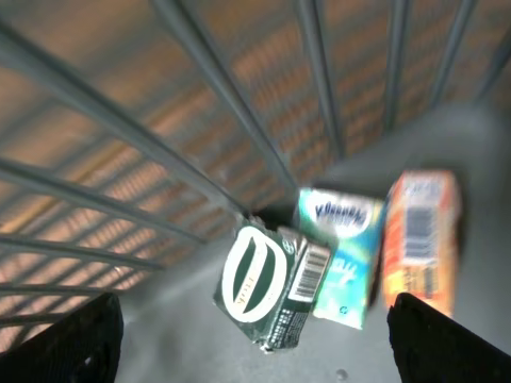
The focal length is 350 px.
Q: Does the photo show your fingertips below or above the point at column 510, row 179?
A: below
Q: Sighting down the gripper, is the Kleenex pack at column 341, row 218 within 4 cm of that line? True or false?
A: false
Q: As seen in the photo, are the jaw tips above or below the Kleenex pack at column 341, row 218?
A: below
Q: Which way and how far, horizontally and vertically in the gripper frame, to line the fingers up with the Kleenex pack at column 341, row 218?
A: 5.3 cm to the right, 3.1 cm down
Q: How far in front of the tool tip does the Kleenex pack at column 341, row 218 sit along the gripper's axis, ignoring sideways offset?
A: about 10.4 cm
